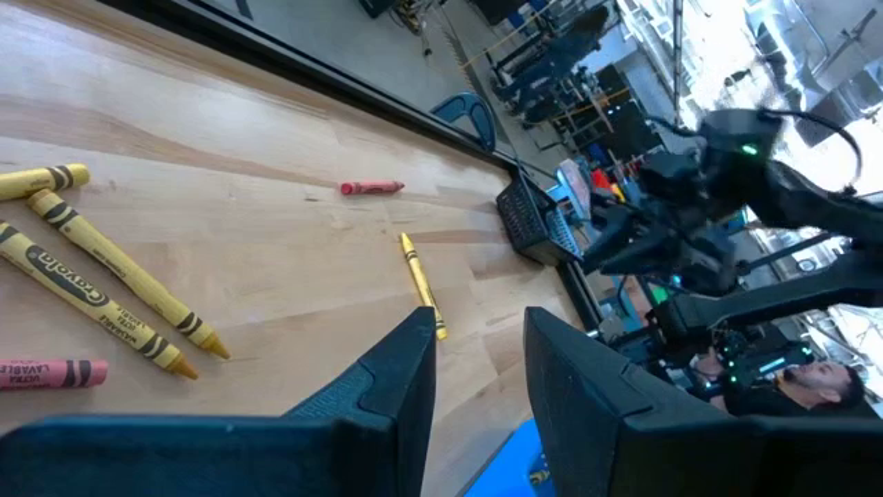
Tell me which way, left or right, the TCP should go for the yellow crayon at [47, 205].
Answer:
Left.
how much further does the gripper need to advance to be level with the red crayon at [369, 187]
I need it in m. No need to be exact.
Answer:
About 0.27 m.
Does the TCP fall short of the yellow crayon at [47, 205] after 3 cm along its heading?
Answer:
Yes.
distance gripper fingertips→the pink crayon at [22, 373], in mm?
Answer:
About 143 mm.
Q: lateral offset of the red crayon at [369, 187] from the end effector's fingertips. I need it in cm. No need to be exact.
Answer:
7 cm left.
